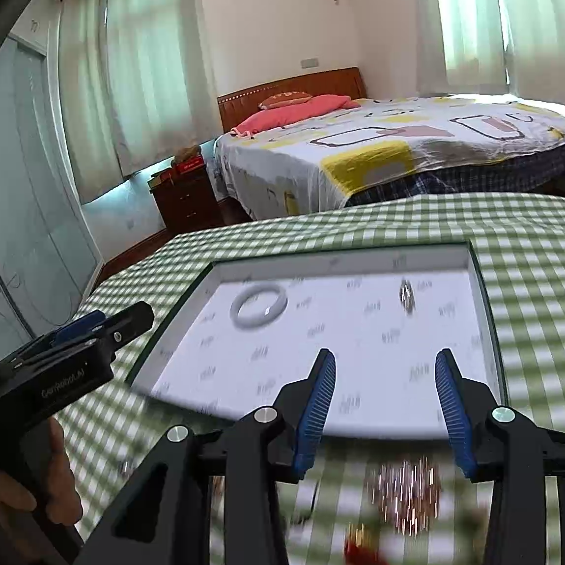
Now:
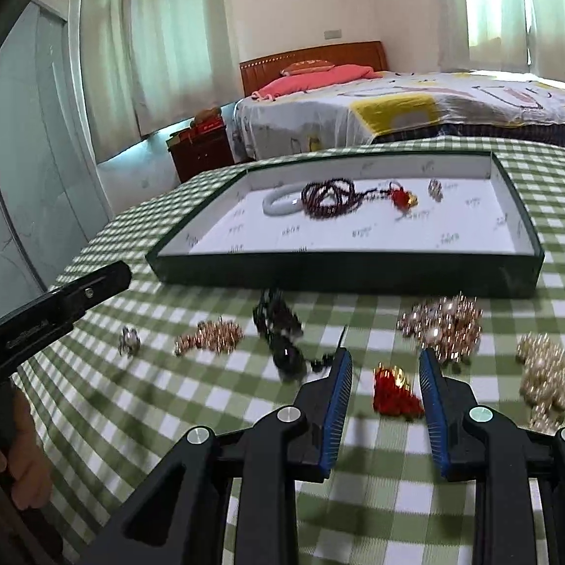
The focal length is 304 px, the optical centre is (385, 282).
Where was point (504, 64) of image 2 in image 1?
[483, 85]
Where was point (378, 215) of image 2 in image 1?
[346, 333]
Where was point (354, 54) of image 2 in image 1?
[332, 82]
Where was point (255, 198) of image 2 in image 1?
[224, 296]
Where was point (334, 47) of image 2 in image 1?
[311, 76]
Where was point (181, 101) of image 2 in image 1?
[161, 139]
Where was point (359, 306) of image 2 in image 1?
[328, 461]
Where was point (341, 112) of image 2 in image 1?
[312, 171]
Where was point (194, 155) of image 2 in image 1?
[176, 196]
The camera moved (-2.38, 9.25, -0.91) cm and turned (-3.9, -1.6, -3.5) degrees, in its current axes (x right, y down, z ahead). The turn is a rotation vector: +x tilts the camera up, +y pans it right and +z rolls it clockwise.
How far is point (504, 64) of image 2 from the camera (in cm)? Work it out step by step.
Same point in image 1: (483, 85)
Lens distortion: too large to triangulate
Estimated depth ≈ 137.9 cm
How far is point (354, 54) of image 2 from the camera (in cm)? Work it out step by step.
Same point in image 1: (332, 82)
Lens distortion: too large to triangulate
Estimated depth ≈ 221.7 cm
